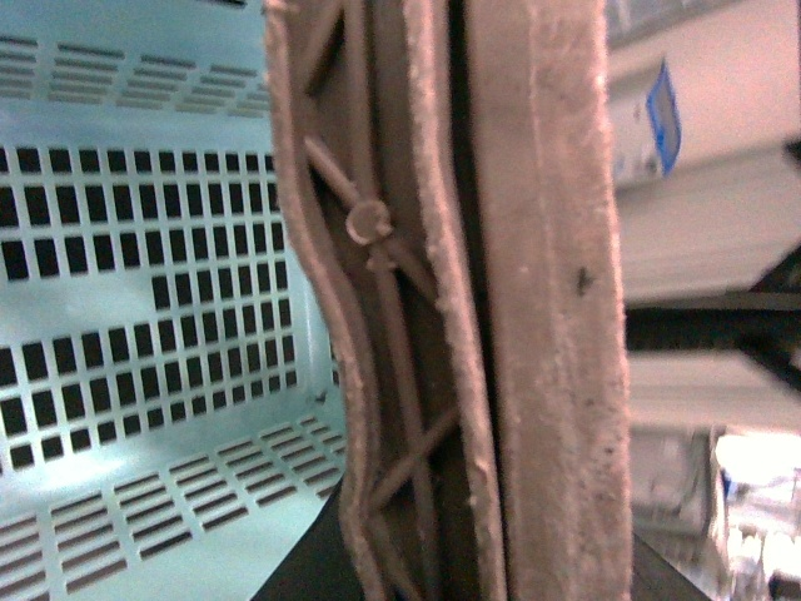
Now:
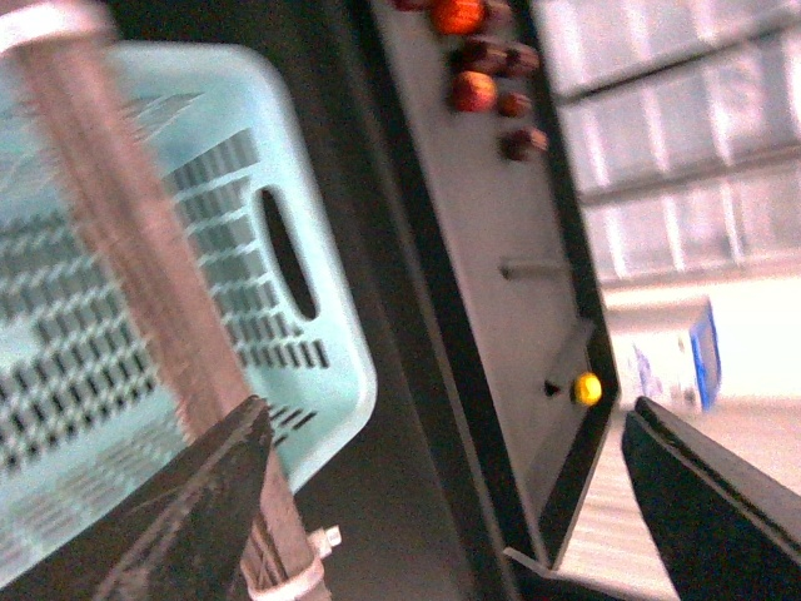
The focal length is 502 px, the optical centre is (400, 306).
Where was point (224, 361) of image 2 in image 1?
moved
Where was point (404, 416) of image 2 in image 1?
hidden
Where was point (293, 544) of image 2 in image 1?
moved
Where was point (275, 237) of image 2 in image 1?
out of view
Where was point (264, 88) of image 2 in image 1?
out of view
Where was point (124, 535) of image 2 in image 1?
on the gripper
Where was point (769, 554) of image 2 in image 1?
on the gripper
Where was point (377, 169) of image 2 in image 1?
out of view
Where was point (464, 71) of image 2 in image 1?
out of view
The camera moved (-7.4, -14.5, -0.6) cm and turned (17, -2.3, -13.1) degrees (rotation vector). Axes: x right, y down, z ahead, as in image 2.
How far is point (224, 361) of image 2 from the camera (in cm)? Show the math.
Same point in image 1: it moved, so can't triangulate
Estimated depth ≈ 17.5 cm
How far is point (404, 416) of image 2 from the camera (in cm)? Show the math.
Same point in image 1: hidden, so can't triangulate
Estimated depth ≈ 72.9 cm
